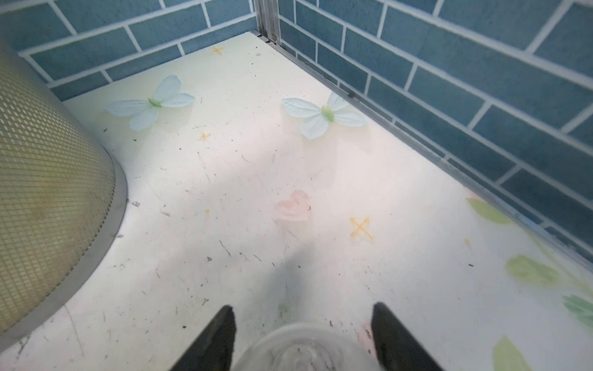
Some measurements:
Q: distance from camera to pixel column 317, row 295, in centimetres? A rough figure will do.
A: Estimated at 17 centimetres.
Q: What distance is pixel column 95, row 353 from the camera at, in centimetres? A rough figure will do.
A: The camera is 15 centimetres from pixel column 95, row 353.
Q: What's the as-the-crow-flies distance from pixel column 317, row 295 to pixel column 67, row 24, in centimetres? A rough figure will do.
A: It's about 45 centimetres.
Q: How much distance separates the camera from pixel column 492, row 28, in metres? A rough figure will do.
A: About 0.20 metres.
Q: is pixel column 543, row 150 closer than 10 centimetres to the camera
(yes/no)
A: No
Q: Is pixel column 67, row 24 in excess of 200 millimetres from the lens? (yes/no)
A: Yes
